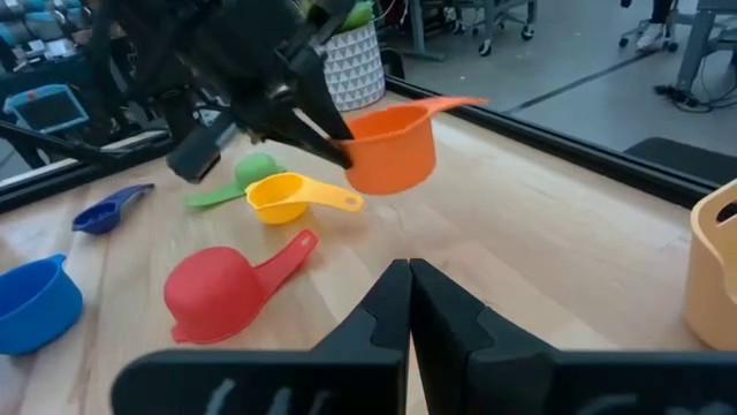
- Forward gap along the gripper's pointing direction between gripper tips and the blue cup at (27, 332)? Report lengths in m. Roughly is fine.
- 0.16 metres
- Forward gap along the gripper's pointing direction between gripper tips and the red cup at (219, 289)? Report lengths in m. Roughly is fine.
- 0.15 metres
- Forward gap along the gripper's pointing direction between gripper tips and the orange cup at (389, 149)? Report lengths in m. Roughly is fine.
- 0.18 metres
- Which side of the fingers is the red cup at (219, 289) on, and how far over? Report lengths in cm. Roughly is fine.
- left 13 centimetres
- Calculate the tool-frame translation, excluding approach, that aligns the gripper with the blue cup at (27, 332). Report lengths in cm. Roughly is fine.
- left 30 centimetres; down 15 centimetres
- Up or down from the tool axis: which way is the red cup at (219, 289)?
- down
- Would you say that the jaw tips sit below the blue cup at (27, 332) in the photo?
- no
